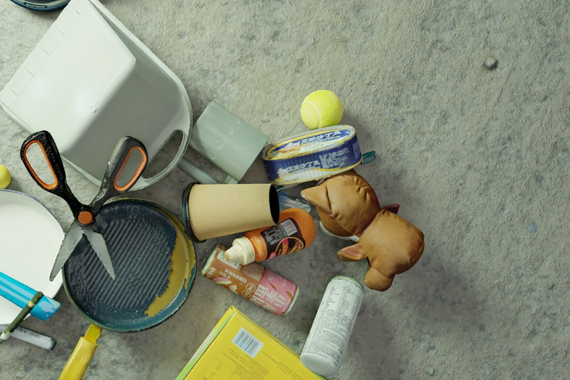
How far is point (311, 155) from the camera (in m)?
0.773
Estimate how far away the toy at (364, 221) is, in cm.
80.5
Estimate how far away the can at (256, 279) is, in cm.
81.3
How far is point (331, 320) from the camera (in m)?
0.762
